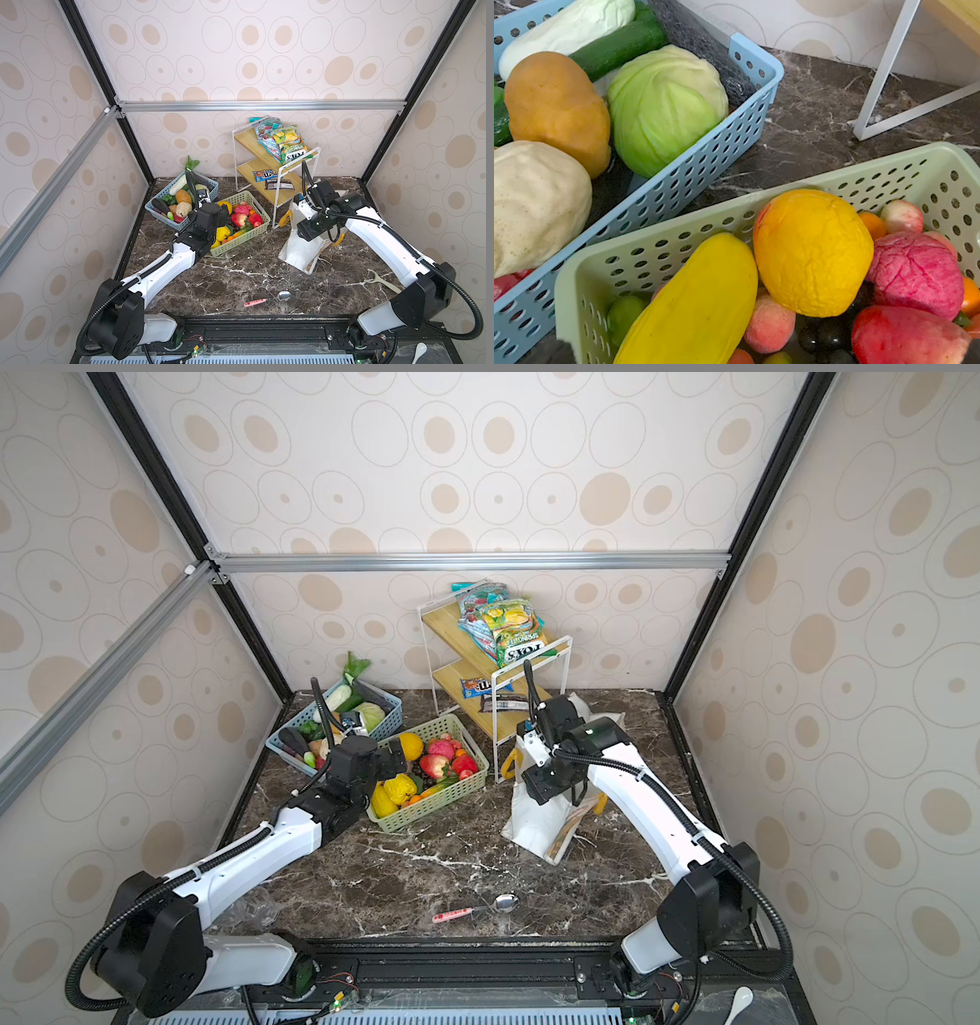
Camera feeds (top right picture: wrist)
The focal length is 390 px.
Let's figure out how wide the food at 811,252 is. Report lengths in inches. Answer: roughly 2.7in
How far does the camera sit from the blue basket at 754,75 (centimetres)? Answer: roughly 35.7cm
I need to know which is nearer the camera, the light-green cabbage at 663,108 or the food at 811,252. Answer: the food
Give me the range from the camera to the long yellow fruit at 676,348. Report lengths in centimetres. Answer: roughly 19.5cm
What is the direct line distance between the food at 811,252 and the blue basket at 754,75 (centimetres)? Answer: roughly 18.4cm
